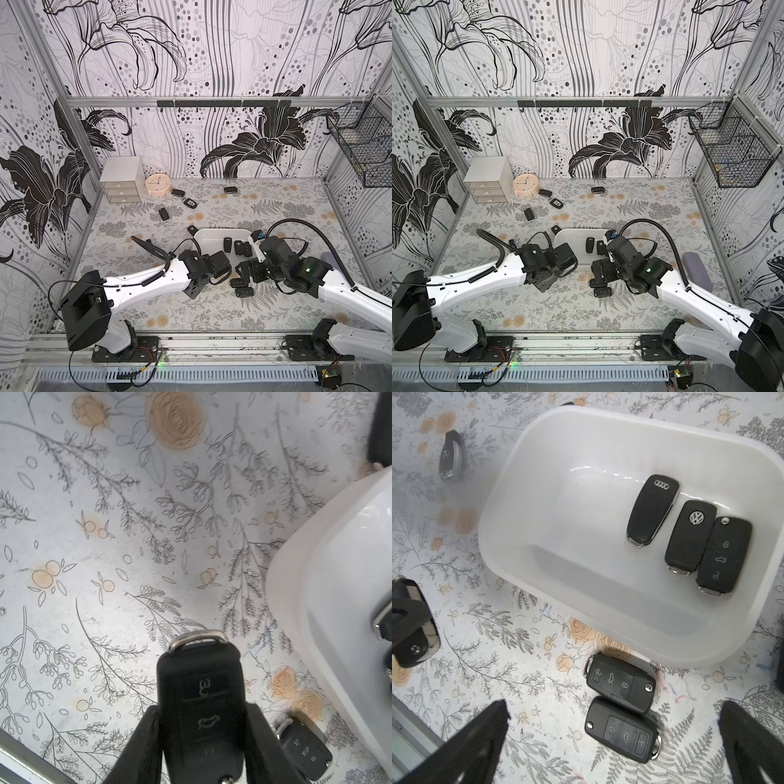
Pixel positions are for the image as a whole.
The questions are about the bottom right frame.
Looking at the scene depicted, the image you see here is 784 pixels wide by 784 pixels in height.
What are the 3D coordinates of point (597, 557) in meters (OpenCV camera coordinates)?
(0.012, -0.031, 0.241)

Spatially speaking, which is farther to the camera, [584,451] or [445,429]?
[445,429]

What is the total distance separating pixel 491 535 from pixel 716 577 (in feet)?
0.70

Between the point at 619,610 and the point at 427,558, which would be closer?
the point at 619,610

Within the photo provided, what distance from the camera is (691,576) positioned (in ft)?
0.66

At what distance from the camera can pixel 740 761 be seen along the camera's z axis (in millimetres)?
76

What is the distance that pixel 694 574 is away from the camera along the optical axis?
0.657 ft

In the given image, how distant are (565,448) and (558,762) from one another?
304mm

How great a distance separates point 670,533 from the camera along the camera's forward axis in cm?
21.6

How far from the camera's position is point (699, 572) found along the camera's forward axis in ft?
0.61

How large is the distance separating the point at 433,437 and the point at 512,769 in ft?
1.52

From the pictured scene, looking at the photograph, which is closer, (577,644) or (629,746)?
(629,746)

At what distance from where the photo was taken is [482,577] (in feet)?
0.98

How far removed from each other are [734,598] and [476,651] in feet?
0.94

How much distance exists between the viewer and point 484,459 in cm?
33.9

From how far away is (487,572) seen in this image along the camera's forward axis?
11.74 inches

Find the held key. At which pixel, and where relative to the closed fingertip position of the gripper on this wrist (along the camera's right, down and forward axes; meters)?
(430, 635), offset (-0.134, -0.016, 0.093)

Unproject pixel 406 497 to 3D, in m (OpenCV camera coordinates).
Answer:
(-0.285, -0.134, 0.384)
